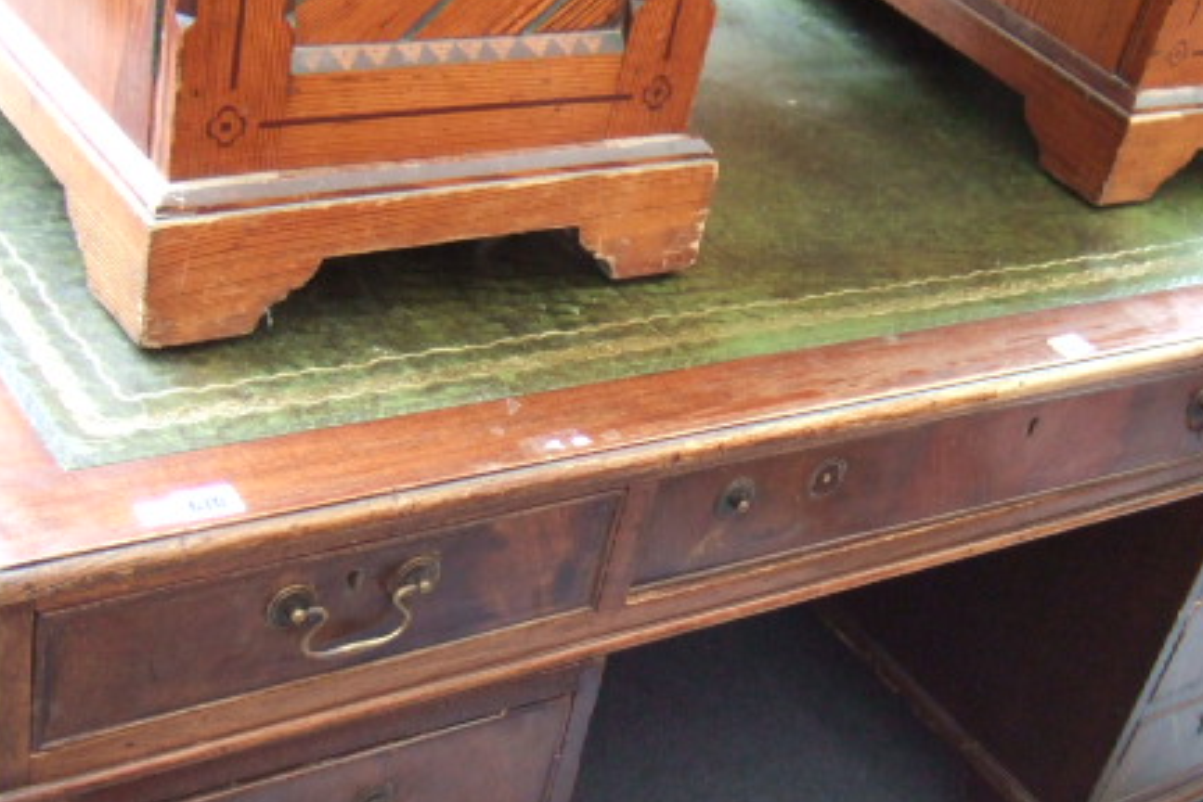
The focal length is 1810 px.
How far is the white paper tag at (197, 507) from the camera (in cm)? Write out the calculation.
Opposite edges: (135, 515), (243, 497)
True span ≈ 5.9 cm
Apparent span = √((243 - 135)² + (515 - 497)²) = 109 px
Depth = focal length × true span / apparent span = 1810 × 5.9 / 109 = 98.0 cm
